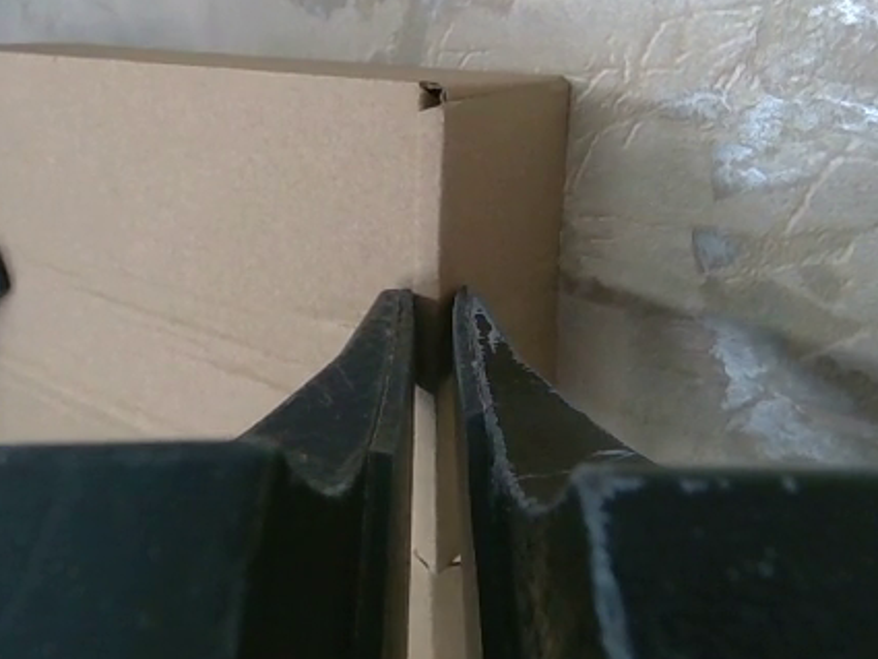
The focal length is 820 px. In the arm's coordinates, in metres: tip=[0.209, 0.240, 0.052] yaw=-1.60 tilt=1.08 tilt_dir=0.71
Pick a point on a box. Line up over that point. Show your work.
Box: at (201, 217)
Going straight down, the gripper lands at: (593, 274)
Error right in the image ≈ -0.052 m
Error up in the image ≈ 0.011 m
Image right, in the arm's axes = (cos(yaw), sin(yaw)) = (cos(-1.60), sin(-1.60)) = (-0.029, -1.000)
Image up, in the arm's axes = (-sin(yaw), cos(yaw)) = (1.000, -0.029)
Move = error right × image right + error up × image up = -0.052 × (-0.029, -1.000) + 0.011 × (1.000, -0.029) = (0.013, 0.052) m
New position = tip + move = (0.209, 0.240) + (0.013, 0.052) = (0.222, 0.292) m
Distance to move = √(0.013² + 0.052²) = 0.054 m
Lined up to begin with (within 0.02 m)? 0.054 ≥ 0.02, so no
